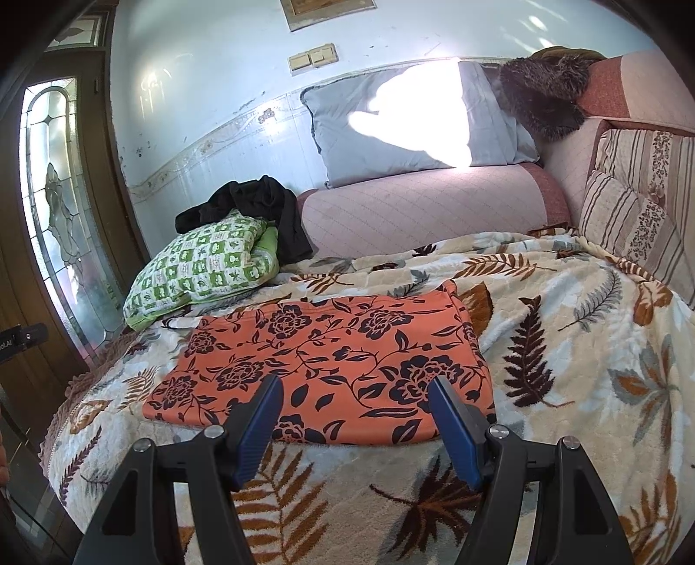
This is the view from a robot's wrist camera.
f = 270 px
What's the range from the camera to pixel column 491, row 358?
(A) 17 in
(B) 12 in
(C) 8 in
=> (B) 12 in
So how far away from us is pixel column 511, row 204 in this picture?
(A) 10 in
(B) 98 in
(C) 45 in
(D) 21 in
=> (D) 21 in
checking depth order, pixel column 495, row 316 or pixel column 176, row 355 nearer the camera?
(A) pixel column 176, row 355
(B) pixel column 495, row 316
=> (B) pixel column 495, row 316
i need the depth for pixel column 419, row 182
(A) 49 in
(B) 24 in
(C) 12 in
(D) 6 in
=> (B) 24 in
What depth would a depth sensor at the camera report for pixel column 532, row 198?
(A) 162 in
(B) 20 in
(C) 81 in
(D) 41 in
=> (B) 20 in
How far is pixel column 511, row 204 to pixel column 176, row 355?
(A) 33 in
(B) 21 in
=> (A) 33 in
